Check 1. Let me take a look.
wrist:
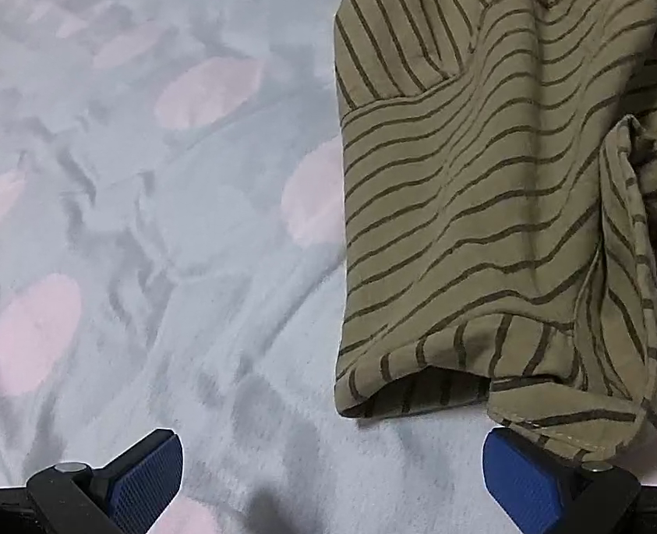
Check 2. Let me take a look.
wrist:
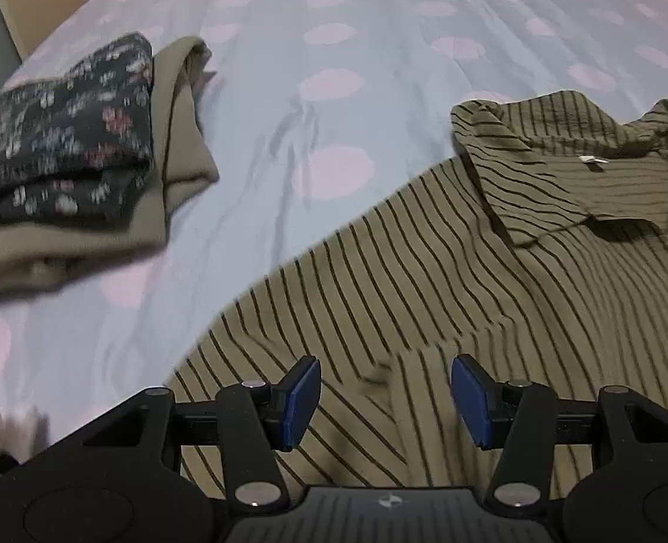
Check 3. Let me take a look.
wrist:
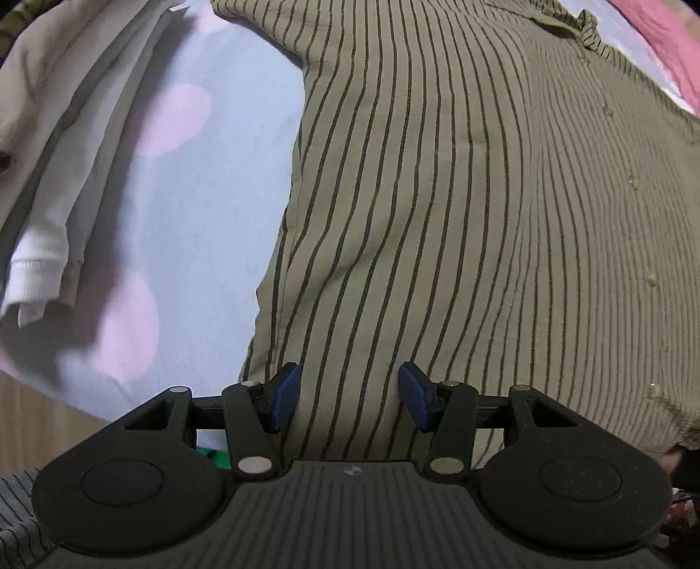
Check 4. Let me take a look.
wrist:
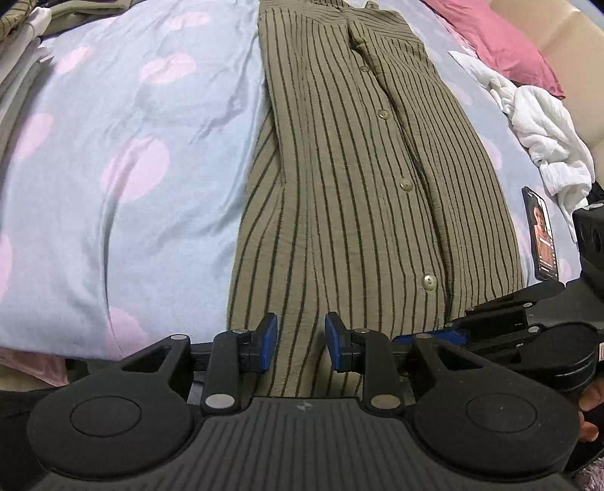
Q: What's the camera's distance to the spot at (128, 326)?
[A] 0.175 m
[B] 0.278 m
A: [A]
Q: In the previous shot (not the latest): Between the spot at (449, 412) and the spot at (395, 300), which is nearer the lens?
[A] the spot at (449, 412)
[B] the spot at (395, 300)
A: [A]
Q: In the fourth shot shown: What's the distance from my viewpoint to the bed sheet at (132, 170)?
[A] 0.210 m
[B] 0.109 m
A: [A]
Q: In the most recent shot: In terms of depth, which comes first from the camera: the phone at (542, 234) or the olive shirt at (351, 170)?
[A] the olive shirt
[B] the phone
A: [A]
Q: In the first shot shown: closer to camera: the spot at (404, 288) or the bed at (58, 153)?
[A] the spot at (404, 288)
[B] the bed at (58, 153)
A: [A]
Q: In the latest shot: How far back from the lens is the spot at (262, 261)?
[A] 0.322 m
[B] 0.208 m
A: [B]
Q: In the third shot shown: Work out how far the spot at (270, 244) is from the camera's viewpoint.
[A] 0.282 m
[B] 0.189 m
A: [B]
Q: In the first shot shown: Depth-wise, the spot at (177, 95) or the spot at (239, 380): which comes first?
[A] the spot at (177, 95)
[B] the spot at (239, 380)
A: [B]
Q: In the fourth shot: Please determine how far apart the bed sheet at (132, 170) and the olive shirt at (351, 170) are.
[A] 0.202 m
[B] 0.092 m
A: [A]
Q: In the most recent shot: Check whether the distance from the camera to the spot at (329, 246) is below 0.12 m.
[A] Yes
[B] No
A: [B]
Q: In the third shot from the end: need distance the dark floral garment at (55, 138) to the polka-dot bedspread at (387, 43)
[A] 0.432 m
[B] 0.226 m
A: [A]
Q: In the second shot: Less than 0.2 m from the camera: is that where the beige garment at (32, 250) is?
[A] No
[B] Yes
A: [A]
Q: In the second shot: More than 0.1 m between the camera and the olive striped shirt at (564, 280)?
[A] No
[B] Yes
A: [B]
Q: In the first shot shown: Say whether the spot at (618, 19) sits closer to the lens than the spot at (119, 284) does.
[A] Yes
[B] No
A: [A]
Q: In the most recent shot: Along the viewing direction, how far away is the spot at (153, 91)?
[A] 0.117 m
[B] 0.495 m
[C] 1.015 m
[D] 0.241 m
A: [D]
